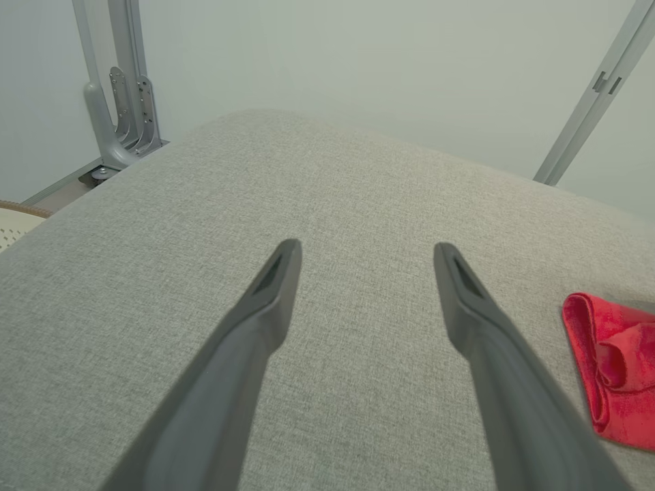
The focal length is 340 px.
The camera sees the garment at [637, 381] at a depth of 19 cm.
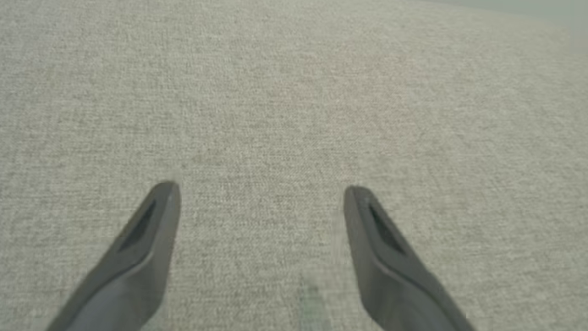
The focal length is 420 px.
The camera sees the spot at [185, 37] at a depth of 20 cm.
